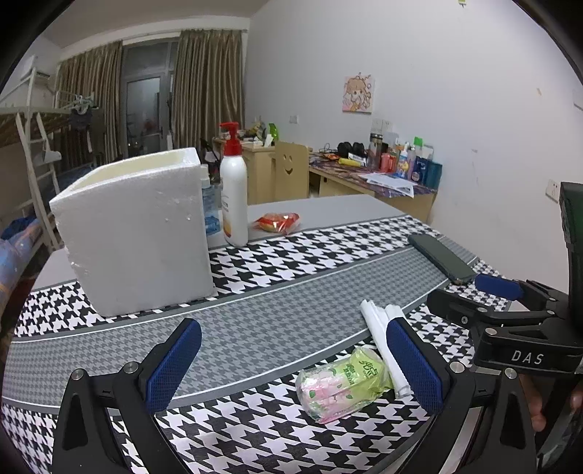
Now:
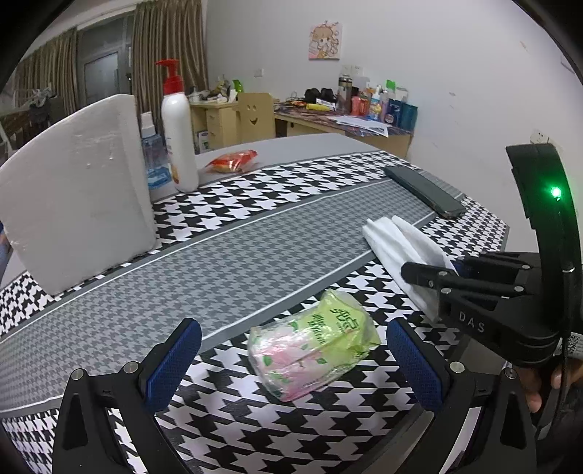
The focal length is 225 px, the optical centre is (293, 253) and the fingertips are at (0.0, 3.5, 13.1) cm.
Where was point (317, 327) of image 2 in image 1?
[349, 373]
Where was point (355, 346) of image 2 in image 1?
[374, 388]
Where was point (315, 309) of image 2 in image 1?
[347, 360]
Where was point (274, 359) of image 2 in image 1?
[317, 393]
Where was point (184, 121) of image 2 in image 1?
[242, 184]
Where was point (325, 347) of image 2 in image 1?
[354, 387]
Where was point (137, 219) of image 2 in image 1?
[202, 271]
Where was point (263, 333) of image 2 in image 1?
[310, 375]
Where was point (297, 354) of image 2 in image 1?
[333, 391]
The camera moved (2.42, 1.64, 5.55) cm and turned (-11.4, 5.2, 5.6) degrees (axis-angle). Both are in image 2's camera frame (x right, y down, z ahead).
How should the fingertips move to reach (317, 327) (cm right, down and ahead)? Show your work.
Same point in image 1: (349, 373)
Lens distortion: too large to triangulate
Depth ≈ 12.6 cm
Right of the camera ≈ 1.4 cm
Down from the camera ≈ 4.3 cm
Offset = (right, down, depth) - fingertips = (1.4, 4.3, 12.6) - (0.0, 3.5, 13.1) = (1.4, 0.8, -0.5) cm
Between the fingers? yes
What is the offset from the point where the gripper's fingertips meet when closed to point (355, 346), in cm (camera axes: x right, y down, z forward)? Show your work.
Same point in image 1: (374, 388)
Lens distortion: too large to triangulate
Depth ≈ 12.4 cm
Right of the camera ≈ 3.7 cm
Down from the camera ≈ 5.6 cm
Offset = (right, down, depth) - fingertips = (3.7, 5.6, 12.4) - (0.0, 3.5, 13.1) = (3.7, 2.1, -0.7) cm
Between the fingers? no
